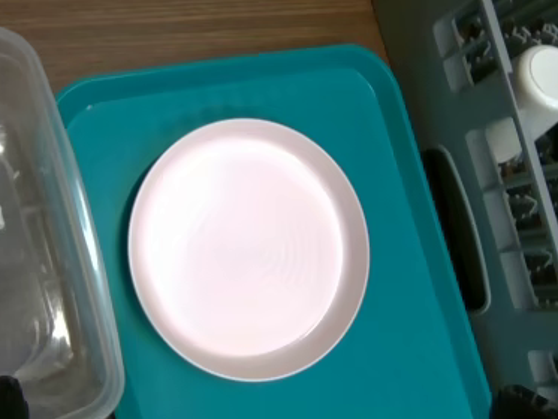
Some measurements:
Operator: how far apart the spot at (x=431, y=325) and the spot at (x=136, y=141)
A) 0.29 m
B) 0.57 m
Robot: A
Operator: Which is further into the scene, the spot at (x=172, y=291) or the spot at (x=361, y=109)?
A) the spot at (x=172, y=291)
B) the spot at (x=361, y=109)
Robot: B
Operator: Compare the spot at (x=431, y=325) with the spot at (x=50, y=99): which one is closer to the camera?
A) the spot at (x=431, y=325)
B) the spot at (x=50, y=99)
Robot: B
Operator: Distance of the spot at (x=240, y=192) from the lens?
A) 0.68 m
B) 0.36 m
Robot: B
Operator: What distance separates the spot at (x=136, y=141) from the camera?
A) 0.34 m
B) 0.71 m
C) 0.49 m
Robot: A
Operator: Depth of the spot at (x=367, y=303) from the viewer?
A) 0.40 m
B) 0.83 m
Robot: A
